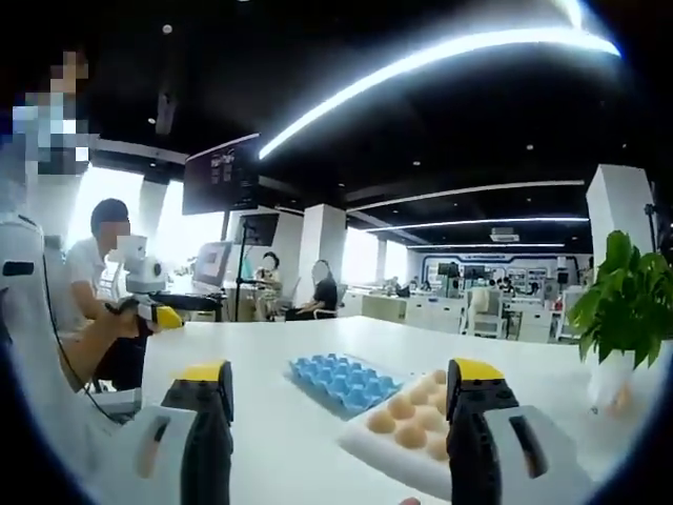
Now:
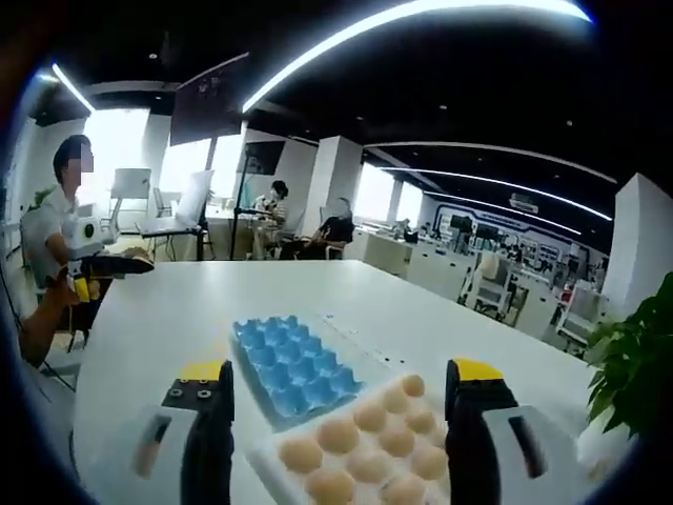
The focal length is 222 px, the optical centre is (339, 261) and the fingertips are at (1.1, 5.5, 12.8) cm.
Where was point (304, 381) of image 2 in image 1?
[361, 386]
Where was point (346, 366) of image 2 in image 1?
[386, 376]
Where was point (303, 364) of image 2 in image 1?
[355, 377]
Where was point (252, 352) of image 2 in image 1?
[313, 376]
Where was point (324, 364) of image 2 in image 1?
[370, 376]
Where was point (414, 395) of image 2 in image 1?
[443, 383]
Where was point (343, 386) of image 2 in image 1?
[389, 386]
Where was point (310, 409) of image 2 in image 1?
[373, 401]
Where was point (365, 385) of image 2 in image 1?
[404, 384]
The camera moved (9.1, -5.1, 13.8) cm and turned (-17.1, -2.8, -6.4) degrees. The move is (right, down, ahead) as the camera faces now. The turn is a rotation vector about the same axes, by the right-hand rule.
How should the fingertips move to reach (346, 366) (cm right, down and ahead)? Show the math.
In image 1: (386, 376)
Lens distortion: too large to triangulate
Depth ≈ 33.6 cm
Right of the camera ≈ 1.1 cm
Down from the camera ≈ 17.3 cm
From the fingertips = (right, down, depth) - fingertips = (1.1, 17.3, 33.6) - (1.1, 5.5, 12.8) = (0.0, 11.8, 20.8) cm
Would closing now pinch that exact spot? no
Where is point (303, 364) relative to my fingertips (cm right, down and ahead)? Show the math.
In image 1: (355, 377)
Lens distortion: too large to triangulate
Depth ≈ 32.1 cm
Right of the camera ≈ -5.7 cm
Down from the camera ≈ 16.3 cm
From the fingertips = (right, down, depth) - fingertips = (-5.7, 16.3, 32.1) - (1.1, 5.5, 12.8) = (-6.8, 10.8, 19.3) cm
Would closing now pinch that exact spot? no
